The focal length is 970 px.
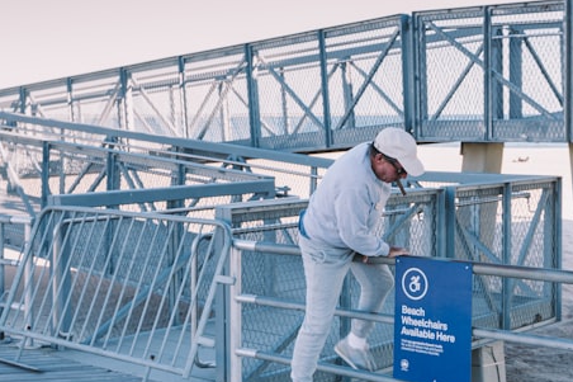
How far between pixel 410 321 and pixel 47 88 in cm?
1885

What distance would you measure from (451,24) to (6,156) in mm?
7209

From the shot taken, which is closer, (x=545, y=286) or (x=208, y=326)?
(x=208, y=326)

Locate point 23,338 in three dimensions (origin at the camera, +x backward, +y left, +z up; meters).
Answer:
(-8.01, 2.07, -1.17)

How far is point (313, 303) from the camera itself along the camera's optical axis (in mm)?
5633

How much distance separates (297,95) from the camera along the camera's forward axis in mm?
16939

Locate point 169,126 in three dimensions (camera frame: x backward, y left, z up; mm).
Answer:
(-19988, 2346, 1316)

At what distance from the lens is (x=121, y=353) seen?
7559 millimetres

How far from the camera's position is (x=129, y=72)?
20.6m

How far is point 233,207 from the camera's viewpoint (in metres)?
6.75

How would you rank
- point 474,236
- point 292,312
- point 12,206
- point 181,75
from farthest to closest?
point 181,75 → point 12,206 → point 474,236 → point 292,312

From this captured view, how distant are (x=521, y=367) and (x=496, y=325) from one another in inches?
107

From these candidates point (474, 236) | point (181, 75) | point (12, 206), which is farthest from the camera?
point (181, 75)

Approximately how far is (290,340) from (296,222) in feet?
3.15

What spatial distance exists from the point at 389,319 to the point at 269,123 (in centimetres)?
1247

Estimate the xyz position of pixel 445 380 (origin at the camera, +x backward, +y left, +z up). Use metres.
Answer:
(-5.21, -0.87, -1.03)

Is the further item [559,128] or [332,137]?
[332,137]

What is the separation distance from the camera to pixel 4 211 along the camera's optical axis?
15.5 m

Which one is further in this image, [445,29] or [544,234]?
[445,29]

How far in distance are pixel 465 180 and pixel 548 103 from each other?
3332mm

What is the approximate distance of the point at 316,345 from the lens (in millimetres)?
5652

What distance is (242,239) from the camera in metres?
7.00

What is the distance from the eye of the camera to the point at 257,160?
51.3 ft
